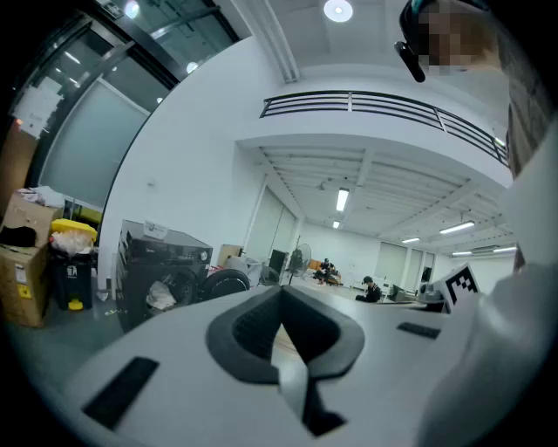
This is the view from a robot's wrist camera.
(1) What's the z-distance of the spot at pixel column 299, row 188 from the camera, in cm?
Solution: Close to 358.5 cm.
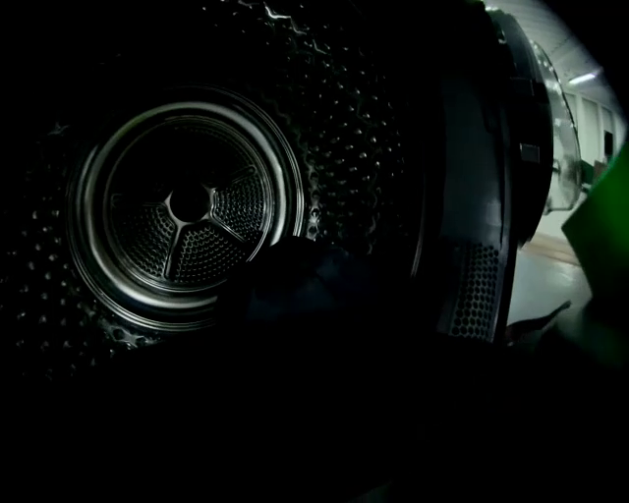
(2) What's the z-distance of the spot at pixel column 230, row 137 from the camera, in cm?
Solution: Close to 28.6 cm.
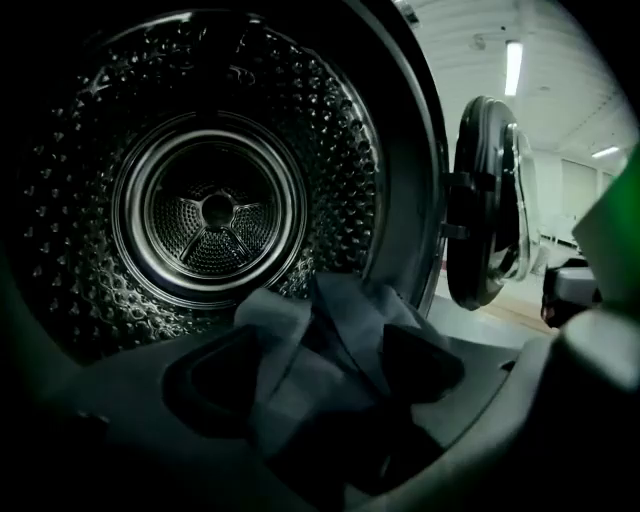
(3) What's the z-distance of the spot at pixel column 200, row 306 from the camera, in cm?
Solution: Close to 36.3 cm.
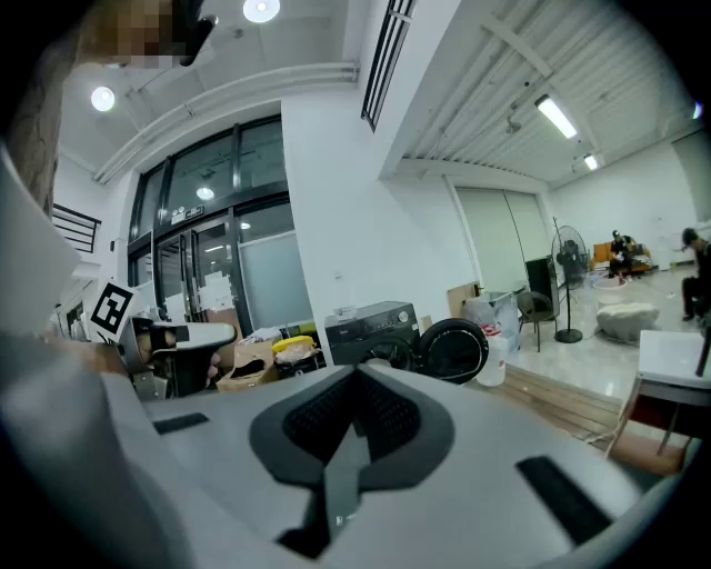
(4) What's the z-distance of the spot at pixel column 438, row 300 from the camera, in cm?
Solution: Close to 199.0 cm.
